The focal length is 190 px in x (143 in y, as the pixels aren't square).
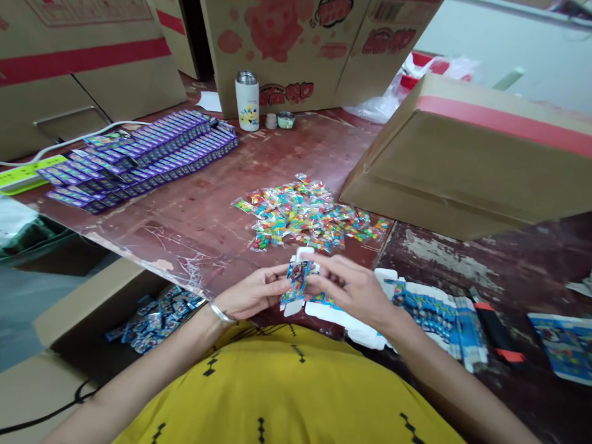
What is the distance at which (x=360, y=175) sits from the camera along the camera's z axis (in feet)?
1.40

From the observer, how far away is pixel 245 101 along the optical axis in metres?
0.56

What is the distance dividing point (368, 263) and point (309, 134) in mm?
624

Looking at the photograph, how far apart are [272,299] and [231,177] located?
0.42m

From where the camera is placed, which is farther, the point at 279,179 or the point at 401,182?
the point at 279,179

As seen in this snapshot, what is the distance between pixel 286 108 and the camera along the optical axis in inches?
28.84

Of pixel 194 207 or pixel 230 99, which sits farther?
pixel 230 99

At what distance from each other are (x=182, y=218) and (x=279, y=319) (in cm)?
35.1

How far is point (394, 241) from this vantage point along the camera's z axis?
1.672 feet

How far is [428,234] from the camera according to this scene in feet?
1.78

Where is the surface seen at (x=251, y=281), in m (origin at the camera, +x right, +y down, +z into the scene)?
(-0.069, 0.120, 0.296)

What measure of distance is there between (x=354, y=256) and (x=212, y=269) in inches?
12.51

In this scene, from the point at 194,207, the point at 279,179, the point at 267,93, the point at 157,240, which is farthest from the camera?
the point at 267,93

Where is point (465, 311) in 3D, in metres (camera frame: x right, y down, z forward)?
(0.342, 0.241, 0.407)

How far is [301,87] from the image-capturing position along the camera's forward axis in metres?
0.68

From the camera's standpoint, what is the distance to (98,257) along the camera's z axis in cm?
94.1

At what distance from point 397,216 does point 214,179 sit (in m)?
0.52

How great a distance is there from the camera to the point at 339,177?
0.62 meters

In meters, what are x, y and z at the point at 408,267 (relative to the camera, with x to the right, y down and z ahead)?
(0.269, 0.143, 0.475)

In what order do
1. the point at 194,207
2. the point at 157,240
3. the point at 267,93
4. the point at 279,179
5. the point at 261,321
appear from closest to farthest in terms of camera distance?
the point at 261,321, the point at 157,240, the point at 194,207, the point at 279,179, the point at 267,93

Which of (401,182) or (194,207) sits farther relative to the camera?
(194,207)

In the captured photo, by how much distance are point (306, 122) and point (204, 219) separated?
25.44 inches

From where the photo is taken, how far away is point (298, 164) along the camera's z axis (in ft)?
2.01
